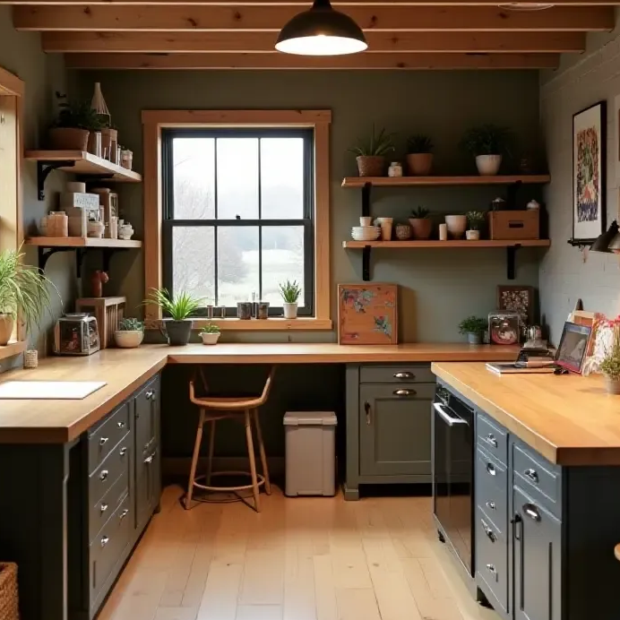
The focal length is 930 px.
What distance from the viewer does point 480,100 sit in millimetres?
5895

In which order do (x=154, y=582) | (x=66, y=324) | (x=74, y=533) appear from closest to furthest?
1. (x=74, y=533)
2. (x=154, y=582)
3. (x=66, y=324)

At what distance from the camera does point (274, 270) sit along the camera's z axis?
6.06 meters

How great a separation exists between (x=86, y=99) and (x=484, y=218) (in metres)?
2.59

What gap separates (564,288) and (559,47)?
1.33 metres

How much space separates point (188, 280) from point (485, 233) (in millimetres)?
1919

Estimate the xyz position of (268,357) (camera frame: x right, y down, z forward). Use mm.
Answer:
(-237, 274, 5329)

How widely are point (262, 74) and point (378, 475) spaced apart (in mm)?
2582

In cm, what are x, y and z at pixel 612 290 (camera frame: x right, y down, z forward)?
(144, -9, 442)

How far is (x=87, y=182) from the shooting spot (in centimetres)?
572

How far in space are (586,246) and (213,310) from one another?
7.76 feet

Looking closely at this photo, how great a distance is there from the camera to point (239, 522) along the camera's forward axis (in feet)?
16.3

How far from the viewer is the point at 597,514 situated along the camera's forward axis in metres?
2.74

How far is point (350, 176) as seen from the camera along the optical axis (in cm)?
592

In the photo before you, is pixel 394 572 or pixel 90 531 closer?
pixel 90 531

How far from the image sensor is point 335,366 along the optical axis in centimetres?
596

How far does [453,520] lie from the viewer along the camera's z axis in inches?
164

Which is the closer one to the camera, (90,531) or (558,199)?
(90,531)

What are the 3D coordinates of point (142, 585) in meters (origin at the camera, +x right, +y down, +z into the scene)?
(-0.72, 1.18, 4.02)

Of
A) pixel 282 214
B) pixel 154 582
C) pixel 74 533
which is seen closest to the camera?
pixel 74 533

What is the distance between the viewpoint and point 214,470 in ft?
19.4

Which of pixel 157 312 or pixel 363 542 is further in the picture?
pixel 157 312

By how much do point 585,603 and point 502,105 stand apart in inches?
151
